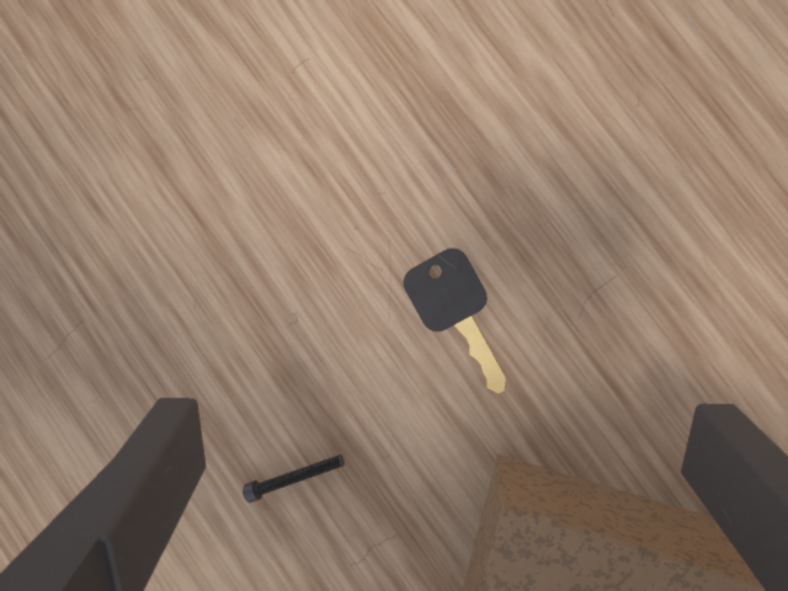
1. How far does the hand have to reach forward to get level with the bolt? [centimeters] A rough figure will do.
Around 4 cm.
2. How far does the hand have to reach forward to get level with the key? [centimeters] A rough figure will do.
Around 6 cm.
3. How far does the hand have to reach forward to get level with the surface at (467,515)? [centimeters] A rough figure will do.
Around 4 cm.
4. How far does the hand have to reach forward to get level with the surface at (110,35)? [centimeters] A rough figure will do.
Around 10 cm.
5. How far does the hand have to reach forward to get level with the surface at (126,379)? [centimeters] A rough figure will do.
Around 7 cm.
